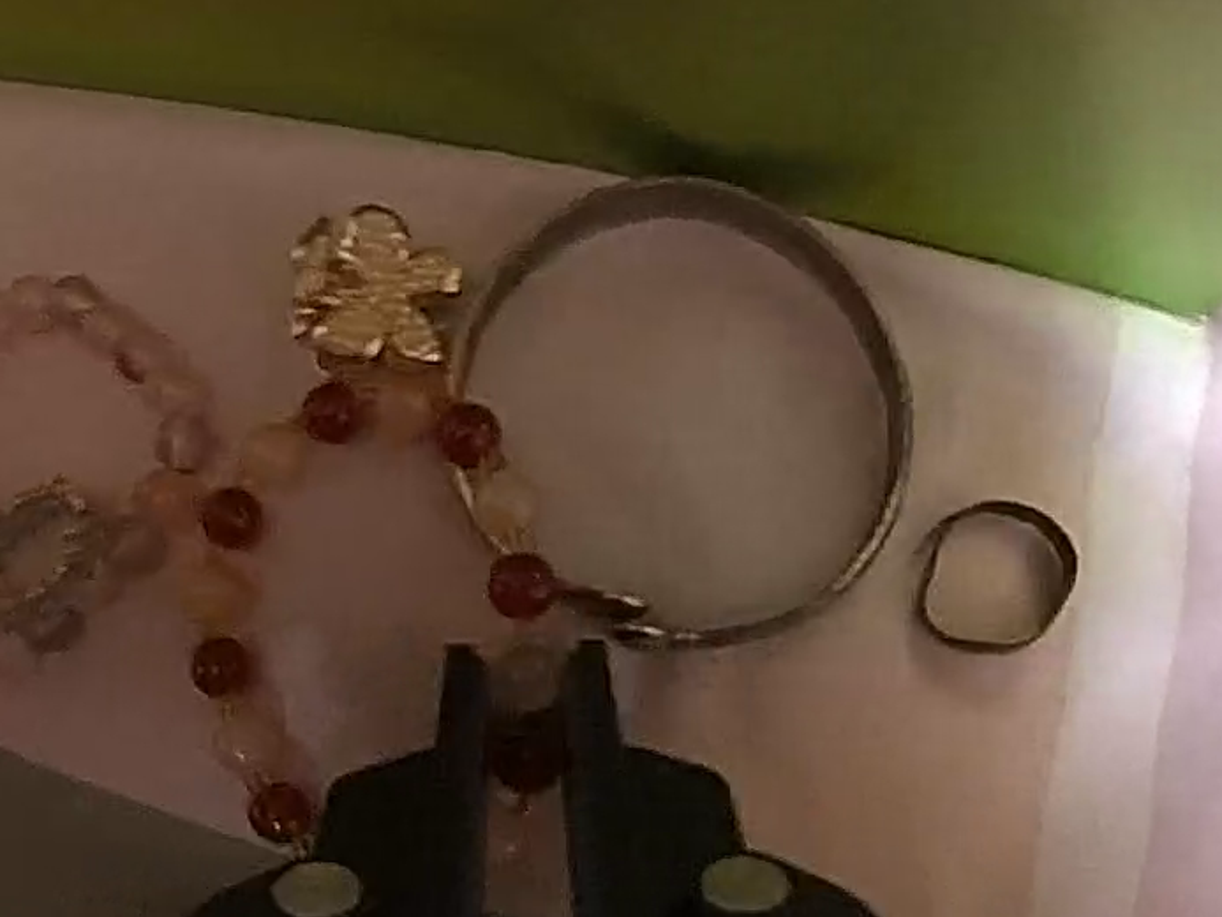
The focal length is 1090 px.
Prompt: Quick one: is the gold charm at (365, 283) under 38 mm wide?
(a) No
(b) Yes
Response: b

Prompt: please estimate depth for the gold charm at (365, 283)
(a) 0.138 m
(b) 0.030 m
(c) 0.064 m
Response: a

